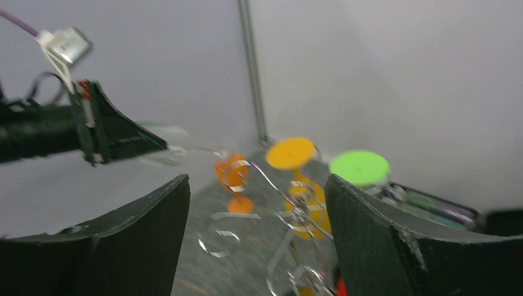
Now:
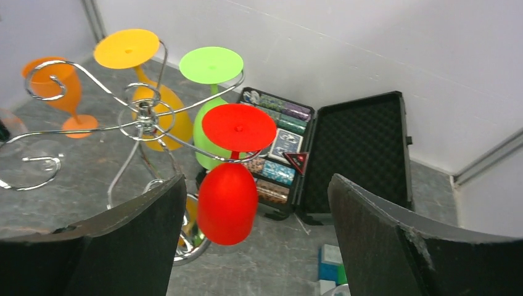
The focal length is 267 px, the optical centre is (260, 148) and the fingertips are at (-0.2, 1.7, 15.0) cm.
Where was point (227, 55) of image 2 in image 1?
[372, 160]
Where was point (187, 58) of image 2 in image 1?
[336, 160]
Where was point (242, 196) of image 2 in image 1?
out of view
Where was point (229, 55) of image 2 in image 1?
[375, 159]
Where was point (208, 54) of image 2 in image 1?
[355, 158]
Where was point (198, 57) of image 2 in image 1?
[346, 160]
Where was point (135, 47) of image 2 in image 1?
[296, 152]
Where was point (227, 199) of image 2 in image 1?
out of view
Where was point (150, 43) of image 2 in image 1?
[307, 149]
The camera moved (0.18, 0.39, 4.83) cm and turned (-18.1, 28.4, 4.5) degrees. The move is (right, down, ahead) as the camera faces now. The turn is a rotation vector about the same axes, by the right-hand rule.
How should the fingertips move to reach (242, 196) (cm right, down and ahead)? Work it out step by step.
In image 1: out of view, so can't triangulate
Estimated depth ~ 31.0 cm
Right of the camera = (x - centre x) * depth / focal length = (242 - 260) * 31.0 / 267 = -2.1 cm
Down from the camera = (y - centre y) * depth / focal length = (196 - 148) * 31.0 / 267 = 5.6 cm
From the fingertips = (right, down, depth) - fingertips = (-2.1, 5.6, 31.0) - (-0.2, 1.7, 15.0) = (-1.9, 3.9, 16.0) cm
Is that point where the fingertips would close? no
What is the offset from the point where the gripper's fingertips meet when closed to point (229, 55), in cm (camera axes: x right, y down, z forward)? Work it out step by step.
In image 1: (375, 159)
Lens distortion: small
With the camera's turn undone = (375, 159) rotated by (18.1, -28.4, -4.5) degrees = (234, 70)
Shift in y = 70 - 55 = 15 px
Pixels from centre = 70 - 148 = -78 px
Depth = (focal length * move down - pixels from centre * move ahead) / shift = (267 * 0.39 - (-78) * 4.83) / 15 = (104.13 - (-376.74)) / 15 = 480.87 / 15 = 32.1 cm
Right of the camera = (x - centre x) * depth / focal length = (229 - 260) * 32.1 / 267 = -3.7 cm
Down from the camera = (y - centre y) * depth / focal length = (55 - 148) * 32.1 / 267 = -11.2 cm
From the fingertips = (right, down, depth) - fingertips = (-3.7, -11.2, 32.1) - (-0.2, 1.7, 15.0) = (-3.5, -12.9, 17.1) cm
Is that point where the fingertips would close? no
